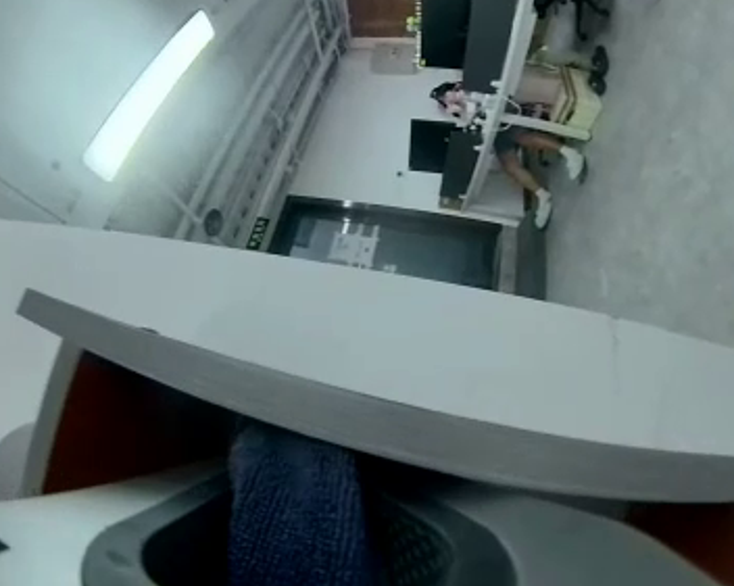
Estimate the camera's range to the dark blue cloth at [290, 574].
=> 6 cm.
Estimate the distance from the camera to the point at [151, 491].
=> 6 cm.
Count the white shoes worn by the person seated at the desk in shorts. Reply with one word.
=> Two
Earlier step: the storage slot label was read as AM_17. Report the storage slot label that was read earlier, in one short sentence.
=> The storage slot label was AM_17.
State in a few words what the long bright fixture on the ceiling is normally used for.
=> Lighting the room
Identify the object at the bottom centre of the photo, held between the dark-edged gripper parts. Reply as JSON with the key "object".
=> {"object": "dark blue cloth"}
